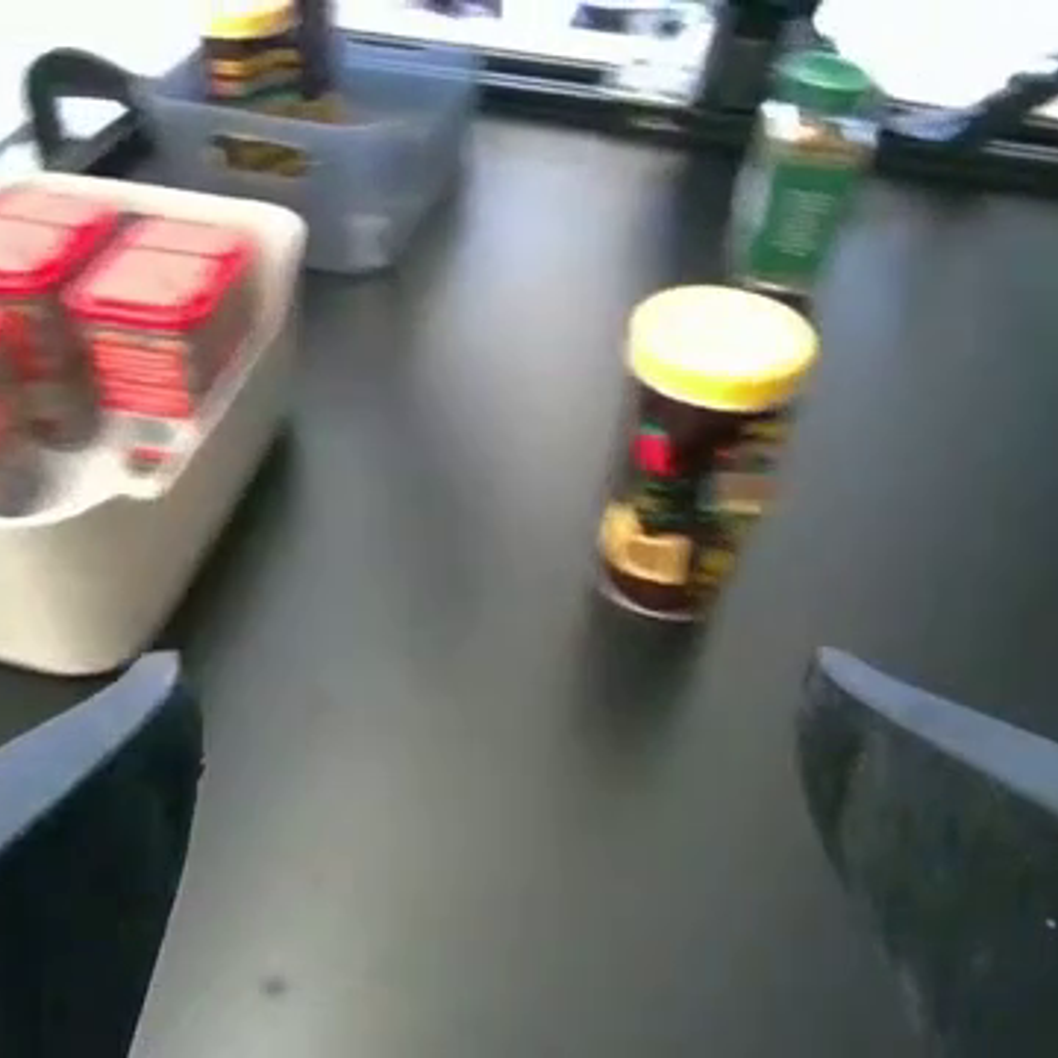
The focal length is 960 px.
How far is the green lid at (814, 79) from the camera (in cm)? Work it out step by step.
Actual size: about 4.4 cm
Opposite edges: (777, 69), (873, 96)
Size in pixels = sqrt((873 - 777)^2 + (96 - 69)^2) = 100 px
Distance = focal length * actual size / size in pixels = 960 * 4.4 / 100 = 42.2 cm
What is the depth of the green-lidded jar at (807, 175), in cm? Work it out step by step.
Actual size: about 5.3 cm
Opposite edges: (750, 158), (856, 190)
Size in pixels = sqrt((856 - 750)^2 + (190 - 158)^2) = 111 px
Distance = focal length * actual size / size in pixels = 960 * 5.3 / 111 = 45.8 cm
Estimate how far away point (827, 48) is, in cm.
57.3
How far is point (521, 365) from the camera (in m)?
0.448
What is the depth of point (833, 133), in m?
0.438
